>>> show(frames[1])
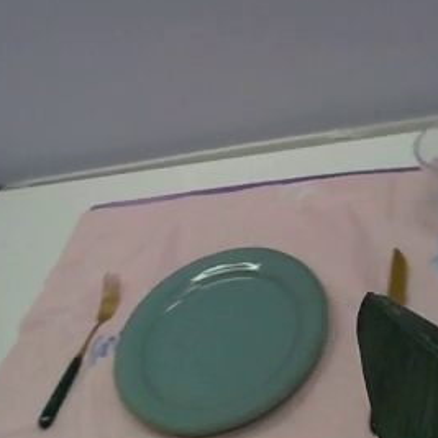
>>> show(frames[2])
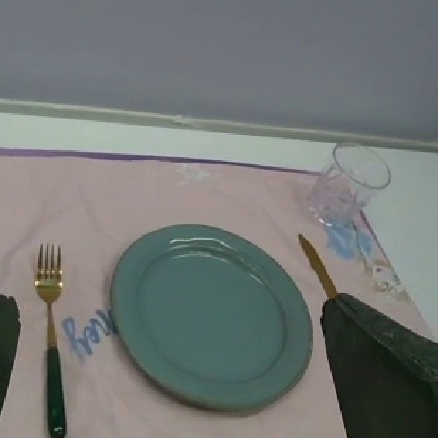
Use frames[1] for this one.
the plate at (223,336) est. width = 215 mm.
